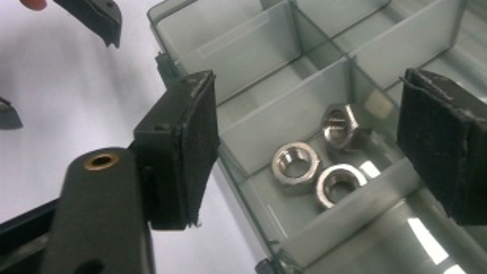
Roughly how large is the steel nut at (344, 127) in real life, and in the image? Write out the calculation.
Actual size ≈ 2.2 cm
Edge pixels: (322, 127), (371, 127)
Size in the image = 371 - 322 = 49 px
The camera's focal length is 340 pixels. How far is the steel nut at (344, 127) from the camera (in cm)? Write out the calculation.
Distance from the camera = focal length × actual size / size in the image = 340 × 2.2 / 49 = 15.3 cm
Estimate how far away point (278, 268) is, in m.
0.10
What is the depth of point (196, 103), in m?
0.08
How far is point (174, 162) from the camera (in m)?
0.07
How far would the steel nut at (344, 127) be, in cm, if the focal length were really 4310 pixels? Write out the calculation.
Distance from the camera = focal length × actual size / size in the image = 4310 × 2.2 / 49 = 193.5 cm
